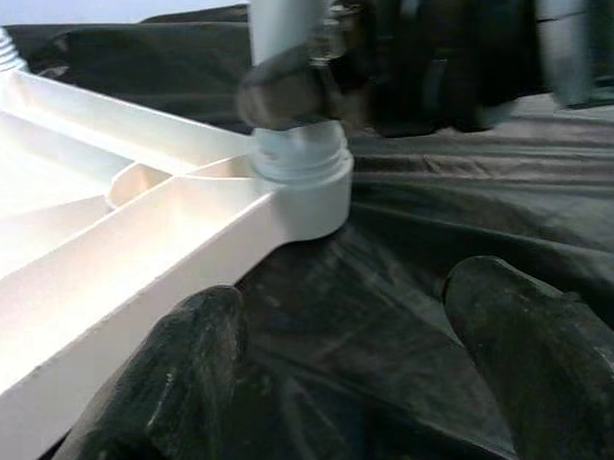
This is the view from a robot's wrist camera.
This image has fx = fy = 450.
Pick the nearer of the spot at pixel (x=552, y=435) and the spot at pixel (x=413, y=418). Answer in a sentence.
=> It looks like the spot at pixel (x=552, y=435) is nearer.
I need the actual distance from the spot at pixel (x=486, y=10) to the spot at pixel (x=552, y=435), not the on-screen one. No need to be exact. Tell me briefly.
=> Roughly 106 millimeters in a straight line.
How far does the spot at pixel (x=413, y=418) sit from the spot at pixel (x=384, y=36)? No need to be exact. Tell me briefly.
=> Straight line: 121 millimeters.
